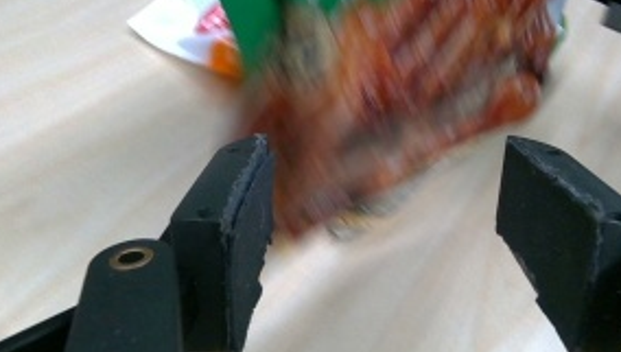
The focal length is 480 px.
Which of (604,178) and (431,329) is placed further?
(604,178)

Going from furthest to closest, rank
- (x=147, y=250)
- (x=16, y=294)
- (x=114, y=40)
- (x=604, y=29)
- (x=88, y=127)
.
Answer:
(x=604, y=29), (x=114, y=40), (x=88, y=127), (x=16, y=294), (x=147, y=250)

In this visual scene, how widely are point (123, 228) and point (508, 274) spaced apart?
173 mm

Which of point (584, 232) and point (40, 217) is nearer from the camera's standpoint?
point (584, 232)

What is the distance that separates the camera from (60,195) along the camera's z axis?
220 mm

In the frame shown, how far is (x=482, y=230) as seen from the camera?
229mm

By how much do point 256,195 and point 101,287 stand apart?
31mm

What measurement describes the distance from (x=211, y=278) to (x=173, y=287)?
0.035 feet

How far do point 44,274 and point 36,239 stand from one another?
1.7 cm

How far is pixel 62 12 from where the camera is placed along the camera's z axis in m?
0.298

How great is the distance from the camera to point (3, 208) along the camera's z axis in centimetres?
21.3

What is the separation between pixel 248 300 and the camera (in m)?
0.086

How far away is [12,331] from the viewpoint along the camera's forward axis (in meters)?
0.184

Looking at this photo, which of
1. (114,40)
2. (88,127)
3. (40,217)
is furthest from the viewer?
(114,40)

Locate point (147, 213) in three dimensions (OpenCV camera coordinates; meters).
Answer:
(-0.072, 0.016, 0.219)

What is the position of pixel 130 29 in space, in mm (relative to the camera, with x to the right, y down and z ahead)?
(-110, -90, 295)

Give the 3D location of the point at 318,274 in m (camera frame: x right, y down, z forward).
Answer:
(0.004, 0.042, 0.208)

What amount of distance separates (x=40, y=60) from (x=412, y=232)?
0.731ft

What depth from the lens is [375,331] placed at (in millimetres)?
196

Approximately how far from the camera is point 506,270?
0.218m

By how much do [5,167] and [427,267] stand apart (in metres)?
0.197

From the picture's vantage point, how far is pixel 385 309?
0.202 meters

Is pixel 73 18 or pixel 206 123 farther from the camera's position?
pixel 73 18
